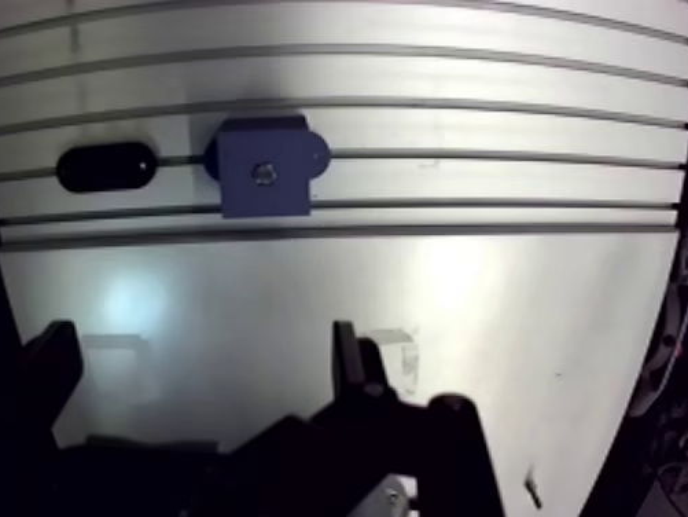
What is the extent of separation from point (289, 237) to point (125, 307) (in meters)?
0.190

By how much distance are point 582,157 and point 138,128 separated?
460 millimetres

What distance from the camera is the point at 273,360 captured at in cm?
56.8

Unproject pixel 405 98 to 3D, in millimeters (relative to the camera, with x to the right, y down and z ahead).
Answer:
(60, -151, 482)

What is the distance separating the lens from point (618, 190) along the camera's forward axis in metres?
0.540

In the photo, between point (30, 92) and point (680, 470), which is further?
point (680, 470)

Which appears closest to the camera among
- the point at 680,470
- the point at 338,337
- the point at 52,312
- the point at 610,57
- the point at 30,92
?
the point at 338,337

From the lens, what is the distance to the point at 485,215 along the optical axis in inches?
21.14

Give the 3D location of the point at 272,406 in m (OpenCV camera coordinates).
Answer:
(-0.082, 0.172, 0.593)

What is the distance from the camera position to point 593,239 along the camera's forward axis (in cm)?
54.8

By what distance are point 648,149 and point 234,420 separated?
0.582 metres

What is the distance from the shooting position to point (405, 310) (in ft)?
1.832

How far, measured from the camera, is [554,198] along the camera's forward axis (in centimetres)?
53.9

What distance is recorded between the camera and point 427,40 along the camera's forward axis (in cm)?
45.9

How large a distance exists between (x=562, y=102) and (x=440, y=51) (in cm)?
14.0

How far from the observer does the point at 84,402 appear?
56.5 cm

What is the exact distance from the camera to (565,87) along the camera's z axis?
48.8cm

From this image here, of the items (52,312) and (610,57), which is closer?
(610,57)

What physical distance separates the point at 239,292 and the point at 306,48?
0.250 meters

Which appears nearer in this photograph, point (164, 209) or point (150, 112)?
point (150, 112)

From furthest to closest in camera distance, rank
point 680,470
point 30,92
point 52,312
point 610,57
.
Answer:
point 680,470 → point 52,312 → point 610,57 → point 30,92

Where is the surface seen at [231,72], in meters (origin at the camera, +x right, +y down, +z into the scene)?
(-0.100, -0.171, 0.452)

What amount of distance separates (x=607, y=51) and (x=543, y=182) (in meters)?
0.162
